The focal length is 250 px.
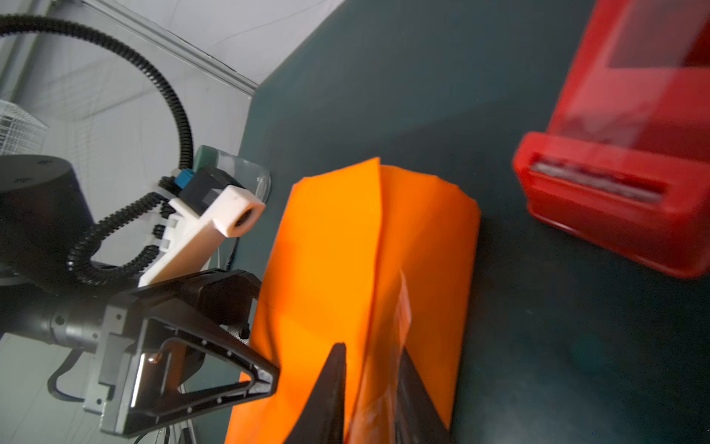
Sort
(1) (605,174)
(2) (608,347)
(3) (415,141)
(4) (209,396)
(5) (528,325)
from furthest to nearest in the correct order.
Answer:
1. (3) (415,141)
2. (4) (209,396)
3. (5) (528,325)
4. (2) (608,347)
5. (1) (605,174)

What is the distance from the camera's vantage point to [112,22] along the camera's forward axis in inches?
21.76

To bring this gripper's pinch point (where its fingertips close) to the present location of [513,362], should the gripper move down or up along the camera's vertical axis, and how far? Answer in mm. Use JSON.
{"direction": "down", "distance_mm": 20}

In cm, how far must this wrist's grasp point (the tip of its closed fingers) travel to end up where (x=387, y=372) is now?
1.9

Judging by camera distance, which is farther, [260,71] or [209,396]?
[260,71]

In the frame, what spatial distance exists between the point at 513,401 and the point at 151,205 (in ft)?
0.850

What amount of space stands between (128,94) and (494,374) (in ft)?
2.726

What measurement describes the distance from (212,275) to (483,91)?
25.0cm

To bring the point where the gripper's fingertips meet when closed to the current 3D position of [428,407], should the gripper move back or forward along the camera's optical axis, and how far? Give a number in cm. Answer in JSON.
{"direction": "back", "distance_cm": 3.3}

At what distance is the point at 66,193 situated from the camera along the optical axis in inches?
6.27

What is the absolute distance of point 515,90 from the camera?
0.537ft

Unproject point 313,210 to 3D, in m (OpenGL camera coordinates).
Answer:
(-0.028, 0.005, -0.162)

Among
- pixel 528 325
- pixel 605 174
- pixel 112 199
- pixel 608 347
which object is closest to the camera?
pixel 605 174

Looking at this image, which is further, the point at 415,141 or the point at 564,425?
the point at 415,141

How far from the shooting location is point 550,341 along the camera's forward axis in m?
0.122

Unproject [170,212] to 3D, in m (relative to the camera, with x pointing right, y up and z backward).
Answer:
(-0.140, 0.004, -0.186)

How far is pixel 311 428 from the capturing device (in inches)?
2.48

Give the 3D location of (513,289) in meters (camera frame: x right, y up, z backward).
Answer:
(0.087, -0.037, -0.139)

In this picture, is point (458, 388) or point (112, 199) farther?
point (112, 199)

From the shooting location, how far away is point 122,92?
57.3cm

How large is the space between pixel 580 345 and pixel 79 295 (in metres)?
0.302

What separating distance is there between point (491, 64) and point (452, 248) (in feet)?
0.451

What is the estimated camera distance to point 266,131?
0.559m

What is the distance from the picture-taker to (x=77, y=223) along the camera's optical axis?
17.0cm

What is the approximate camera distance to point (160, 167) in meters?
0.625

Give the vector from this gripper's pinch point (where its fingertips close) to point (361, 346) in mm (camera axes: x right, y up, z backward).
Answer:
(1, -1, -13)

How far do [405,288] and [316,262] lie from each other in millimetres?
60
